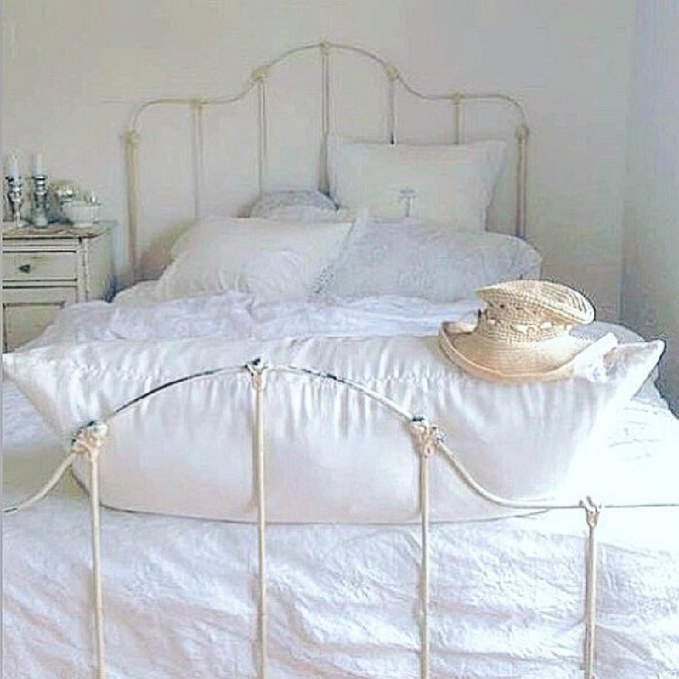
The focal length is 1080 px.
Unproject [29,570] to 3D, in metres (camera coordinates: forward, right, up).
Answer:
(1.25, -0.36, -0.27)

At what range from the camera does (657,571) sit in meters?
1.23

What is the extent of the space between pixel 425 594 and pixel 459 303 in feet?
5.69

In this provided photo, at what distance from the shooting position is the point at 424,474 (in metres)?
1.22

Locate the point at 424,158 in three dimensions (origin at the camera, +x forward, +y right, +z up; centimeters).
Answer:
(341, 27, 57)

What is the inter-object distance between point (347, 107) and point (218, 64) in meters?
0.45

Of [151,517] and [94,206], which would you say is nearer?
[151,517]

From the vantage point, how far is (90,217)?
348cm

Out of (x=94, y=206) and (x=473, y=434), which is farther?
(x=94, y=206)

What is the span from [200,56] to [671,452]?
2467 mm

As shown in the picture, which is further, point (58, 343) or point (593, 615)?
point (58, 343)

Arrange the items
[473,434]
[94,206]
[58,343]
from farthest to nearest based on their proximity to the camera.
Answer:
[94,206] > [58,343] > [473,434]

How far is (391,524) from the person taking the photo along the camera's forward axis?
1265 millimetres

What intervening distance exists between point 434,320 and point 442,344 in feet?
4.36

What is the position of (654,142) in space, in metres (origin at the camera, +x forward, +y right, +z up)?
(3.15, 0.92, 0.57)

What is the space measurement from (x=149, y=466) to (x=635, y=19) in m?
2.76

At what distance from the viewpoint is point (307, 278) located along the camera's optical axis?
2994mm

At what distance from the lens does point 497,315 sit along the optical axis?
4.02 ft

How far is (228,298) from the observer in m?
2.82

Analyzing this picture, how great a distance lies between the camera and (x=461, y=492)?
4.06ft

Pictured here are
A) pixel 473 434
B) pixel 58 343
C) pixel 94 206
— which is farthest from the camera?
pixel 94 206

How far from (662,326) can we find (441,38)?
1.22 meters

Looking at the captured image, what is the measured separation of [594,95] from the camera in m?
3.53
